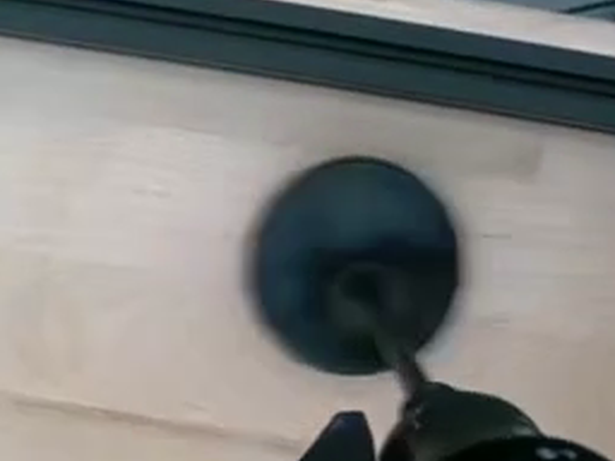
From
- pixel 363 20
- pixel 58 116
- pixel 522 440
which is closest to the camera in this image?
pixel 522 440

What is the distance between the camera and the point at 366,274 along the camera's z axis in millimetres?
218

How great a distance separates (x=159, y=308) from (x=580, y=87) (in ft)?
0.452

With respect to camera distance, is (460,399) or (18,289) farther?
(18,289)

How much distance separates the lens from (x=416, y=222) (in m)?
0.218

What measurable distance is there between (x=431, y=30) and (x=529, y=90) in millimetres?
32

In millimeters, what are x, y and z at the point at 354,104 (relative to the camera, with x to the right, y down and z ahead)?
(13, -36, 228)

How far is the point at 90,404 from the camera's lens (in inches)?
9.67

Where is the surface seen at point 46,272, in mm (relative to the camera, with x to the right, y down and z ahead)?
(-81, 13, 242)

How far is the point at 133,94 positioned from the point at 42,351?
0.086m

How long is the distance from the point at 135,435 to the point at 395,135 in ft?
0.408

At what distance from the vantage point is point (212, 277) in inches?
9.35

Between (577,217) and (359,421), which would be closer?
(359,421)

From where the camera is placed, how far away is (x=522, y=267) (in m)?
0.229

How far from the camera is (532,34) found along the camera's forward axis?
0.214 m

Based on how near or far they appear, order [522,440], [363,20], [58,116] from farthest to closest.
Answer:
[58,116]
[363,20]
[522,440]

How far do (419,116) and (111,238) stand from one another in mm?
99

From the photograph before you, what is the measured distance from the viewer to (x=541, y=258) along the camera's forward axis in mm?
228

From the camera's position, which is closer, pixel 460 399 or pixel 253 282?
pixel 460 399

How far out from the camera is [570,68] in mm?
214

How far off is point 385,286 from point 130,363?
8.6 cm

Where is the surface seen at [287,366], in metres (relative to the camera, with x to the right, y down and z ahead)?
(-0.006, 0.042, 0.238)

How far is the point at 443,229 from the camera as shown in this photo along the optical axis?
219mm
